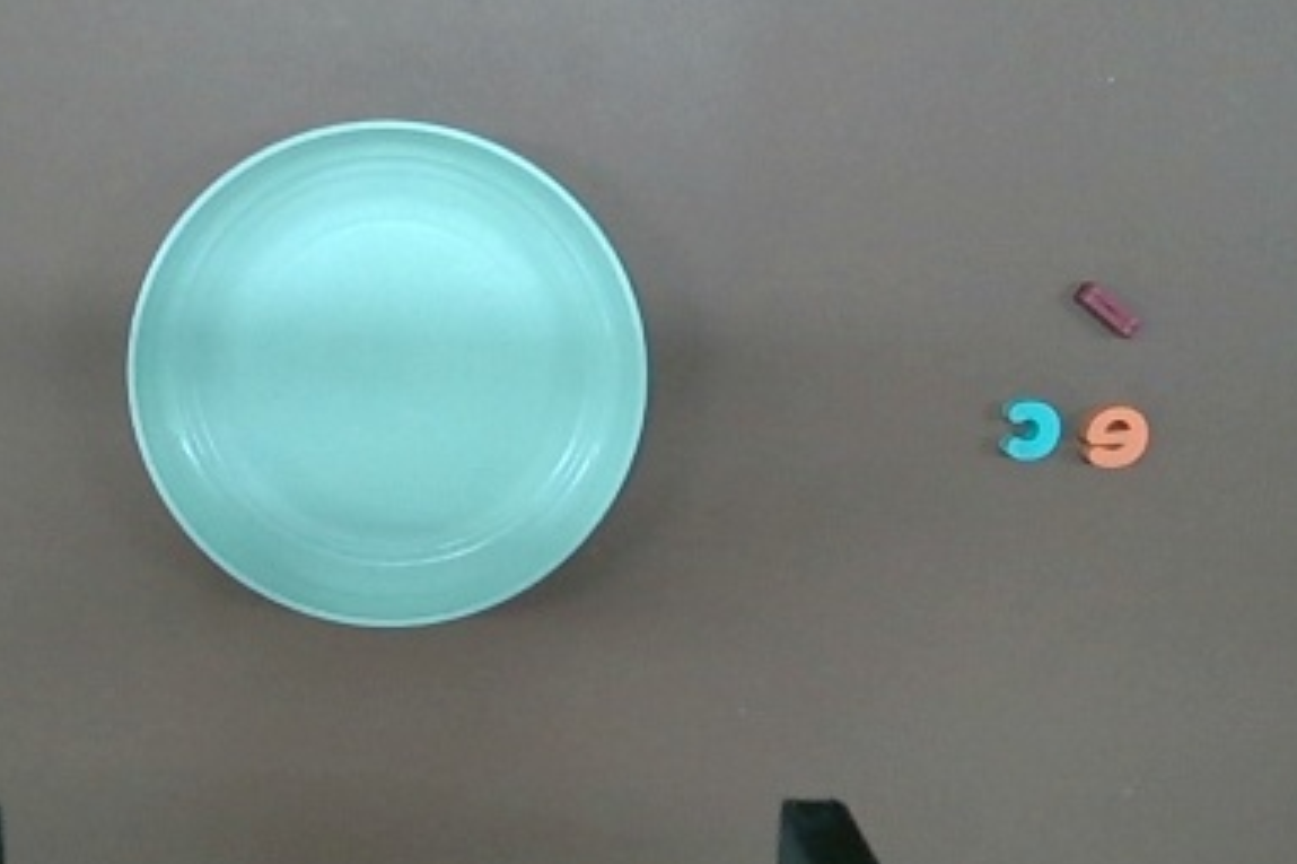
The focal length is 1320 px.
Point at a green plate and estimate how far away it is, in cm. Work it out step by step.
Position in the image: (387, 350)
Endpoints: (130, 374), (645, 374)
Apparent span = 645 − 130 = 515 px
Actual span ≈ 19.7 cm
Distance from the camera = focal length × actual span / apparent span = 1320 × 19.7 / 515 = 50.5 cm
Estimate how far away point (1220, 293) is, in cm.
52.5
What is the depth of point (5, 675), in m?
0.547
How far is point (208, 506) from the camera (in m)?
0.517
